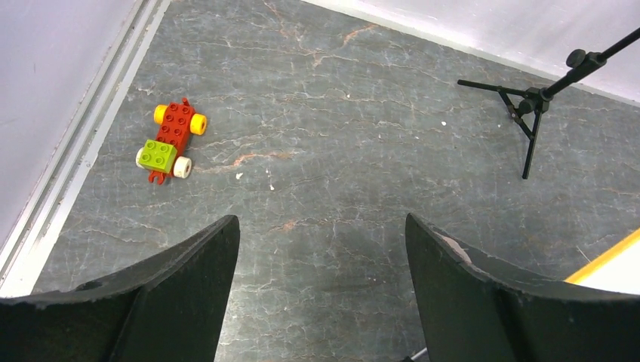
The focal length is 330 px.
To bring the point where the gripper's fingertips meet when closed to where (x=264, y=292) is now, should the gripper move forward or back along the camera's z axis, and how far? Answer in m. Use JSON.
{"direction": "forward", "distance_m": 0.259}

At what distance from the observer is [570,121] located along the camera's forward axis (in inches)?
21.97

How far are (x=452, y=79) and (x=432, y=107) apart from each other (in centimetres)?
6.9

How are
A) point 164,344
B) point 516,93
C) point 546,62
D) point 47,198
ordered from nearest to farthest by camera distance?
point 164,344
point 47,198
point 516,93
point 546,62

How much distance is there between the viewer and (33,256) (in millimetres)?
382

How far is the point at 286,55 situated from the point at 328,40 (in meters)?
0.076

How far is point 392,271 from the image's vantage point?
0.440m

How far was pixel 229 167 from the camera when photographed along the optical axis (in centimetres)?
44.5

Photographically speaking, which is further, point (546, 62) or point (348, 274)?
point (546, 62)

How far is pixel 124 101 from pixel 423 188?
1.442 ft

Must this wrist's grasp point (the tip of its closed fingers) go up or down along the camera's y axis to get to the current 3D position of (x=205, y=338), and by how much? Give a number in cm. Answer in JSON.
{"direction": "down", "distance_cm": 3.4}

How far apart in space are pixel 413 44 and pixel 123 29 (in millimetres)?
455

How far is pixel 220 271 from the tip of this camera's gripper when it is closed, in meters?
0.049

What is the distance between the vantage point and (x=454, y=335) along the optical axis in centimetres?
9.1

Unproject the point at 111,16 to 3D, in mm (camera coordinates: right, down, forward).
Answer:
(-309, -240, 467)

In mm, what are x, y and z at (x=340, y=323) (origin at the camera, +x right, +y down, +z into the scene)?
(20, 179, 413)

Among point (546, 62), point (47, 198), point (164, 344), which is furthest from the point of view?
point (546, 62)

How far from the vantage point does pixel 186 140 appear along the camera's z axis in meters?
0.433

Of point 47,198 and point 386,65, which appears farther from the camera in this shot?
point 386,65

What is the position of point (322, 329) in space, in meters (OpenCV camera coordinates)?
(-0.003, 0.185, 0.407)

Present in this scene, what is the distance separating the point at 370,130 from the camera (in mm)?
493

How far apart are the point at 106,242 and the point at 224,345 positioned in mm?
190

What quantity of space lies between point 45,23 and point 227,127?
0.231 metres

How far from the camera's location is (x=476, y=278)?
79 mm

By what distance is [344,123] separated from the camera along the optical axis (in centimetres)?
49.0

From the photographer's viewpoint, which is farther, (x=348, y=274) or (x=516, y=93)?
(x=516, y=93)

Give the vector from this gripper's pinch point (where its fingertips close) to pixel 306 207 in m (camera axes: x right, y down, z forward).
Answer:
(-0.023, 0.015, 0.297)
